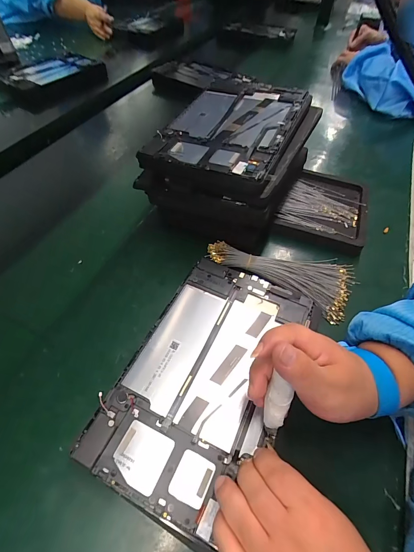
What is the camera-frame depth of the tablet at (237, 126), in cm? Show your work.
Edges: (163, 131), (295, 131)
True size across the line of sight ≈ 16.9 cm
Size in pixels = 295 − 163 = 132 px
Focal length ≈ 290 px
Distance from the camera = focal length × true size / size in pixels = 290 × 16.9 / 132 = 37.1 cm
